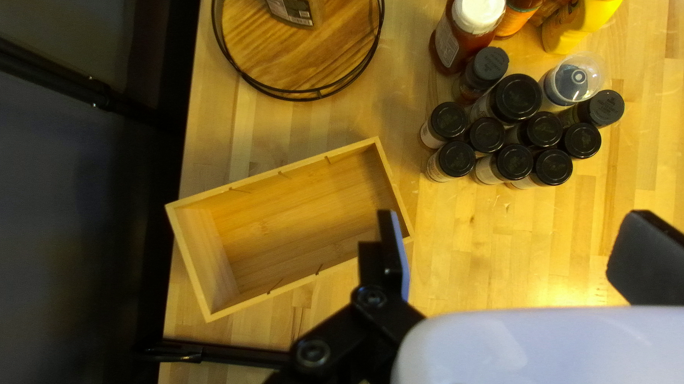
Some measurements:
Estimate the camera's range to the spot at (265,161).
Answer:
58.6 cm
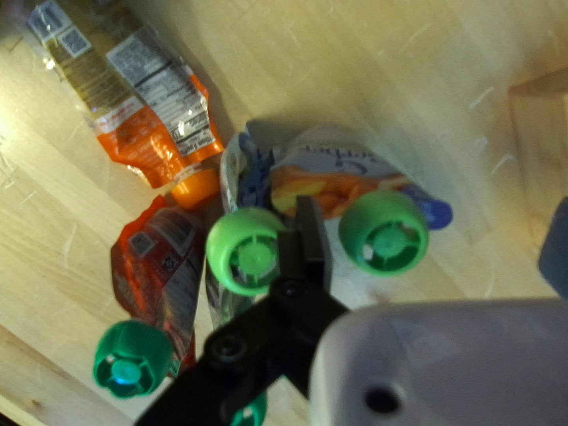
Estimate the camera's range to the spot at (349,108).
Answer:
28.3 cm
